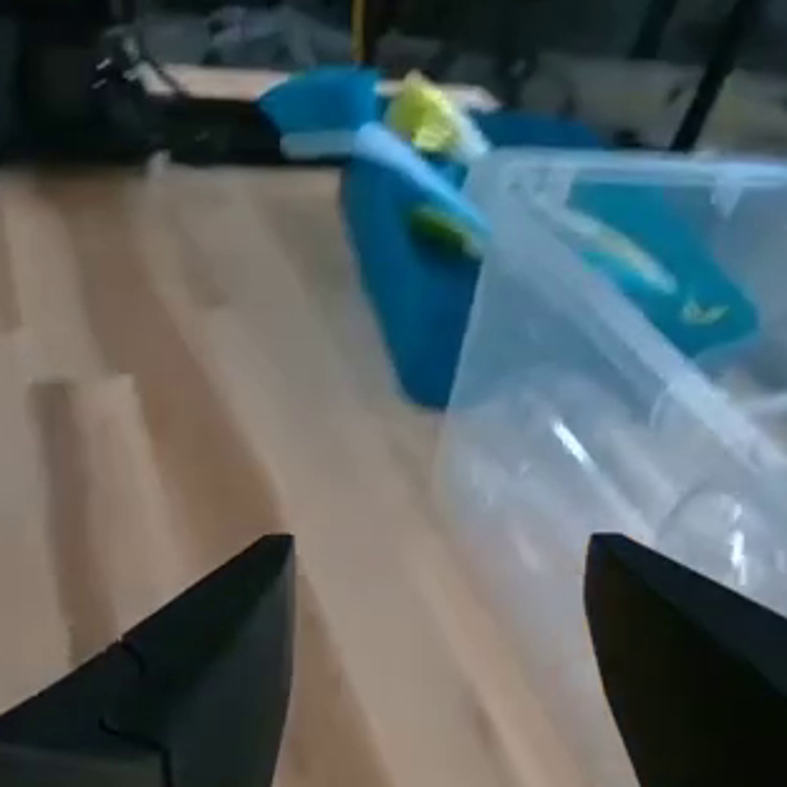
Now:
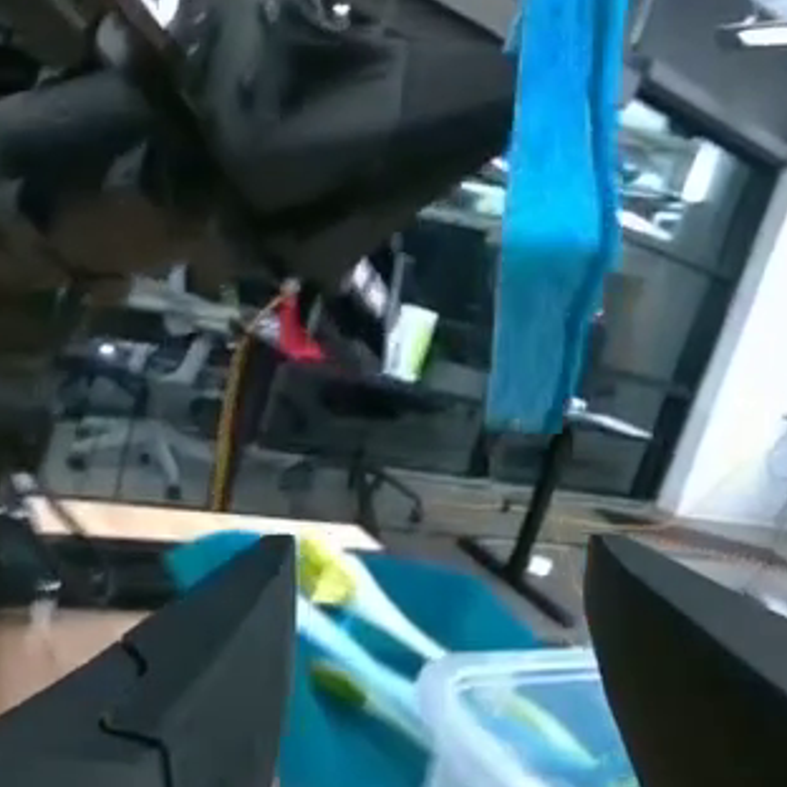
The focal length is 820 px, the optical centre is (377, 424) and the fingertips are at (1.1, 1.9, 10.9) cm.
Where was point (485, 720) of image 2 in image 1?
[559, 232]
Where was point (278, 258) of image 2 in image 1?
out of view
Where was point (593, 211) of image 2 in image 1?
out of view
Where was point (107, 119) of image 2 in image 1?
out of view
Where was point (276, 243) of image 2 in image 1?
out of view
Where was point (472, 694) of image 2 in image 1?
[530, 199]
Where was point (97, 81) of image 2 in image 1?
out of view
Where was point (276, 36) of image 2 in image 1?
out of view
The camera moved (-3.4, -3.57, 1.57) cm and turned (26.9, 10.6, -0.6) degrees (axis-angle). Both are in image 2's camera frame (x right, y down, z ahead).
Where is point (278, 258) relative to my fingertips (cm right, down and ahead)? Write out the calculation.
Same point in image 1: out of view, so can't triangulate
Depth by eye ≈ 22.9 cm
Right of the camera = (x − centre x) × depth ÷ focal length = (278 − 377) × 22.9 ÷ 820 = -2.8 cm
Down from the camera = (y − centre y) × depth ÷ focal length = (258 − 424) × 22.9 ÷ 820 = -4.6 cm
From the fingertips = (right, down, depth) − fingertips = (-2.8, -4.6, 22.9) − (1.1, 1.9, 10.9) = (-3.9, -6.5, 12.0) cm
Is that point where the fingertips would close? no
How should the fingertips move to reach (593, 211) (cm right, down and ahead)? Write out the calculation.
Same point in image 1: out of view, so can't triangulate
Depth by eye ≈ 13.9 cm
Right of the camera = (x − centre x) × depth ÷ focal length = (593 − 377) × 13.9 ÷ 820 = 3.7 cm
Down from the camera = (y − centre y) × depth ÷ focal length = (211 − 424) × 13.9 ÷ 820 = -3.6 cm
From the fingertips = (right, down, depth) − fingertips = (3.7, -3.6, 13.9) − (1.1, 1.9, 10.9) = (2.6, -5.5, 3.0) cm
Is that point where the fingertips would close? no
